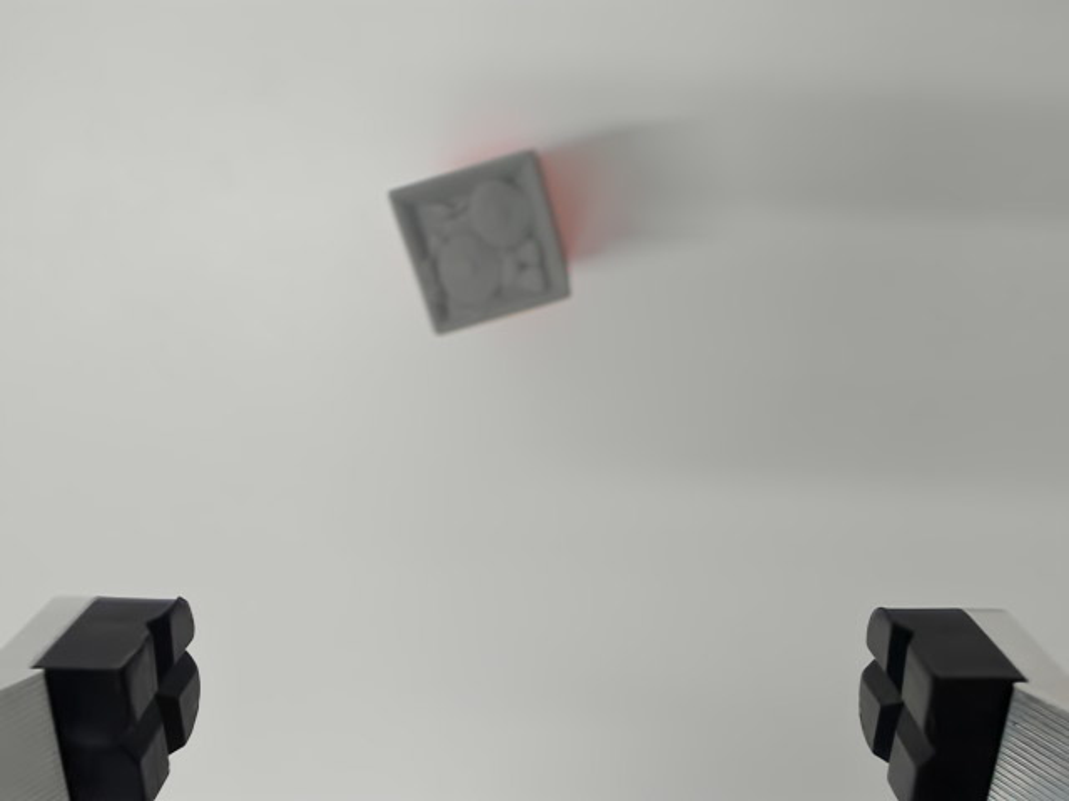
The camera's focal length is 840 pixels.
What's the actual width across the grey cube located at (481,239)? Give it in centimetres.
~5.5 centimetres

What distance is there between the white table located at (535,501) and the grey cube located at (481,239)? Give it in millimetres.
~181 millimetres

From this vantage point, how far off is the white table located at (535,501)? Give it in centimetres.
~45.3 centimetres

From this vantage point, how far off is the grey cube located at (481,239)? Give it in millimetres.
~312 millimetres

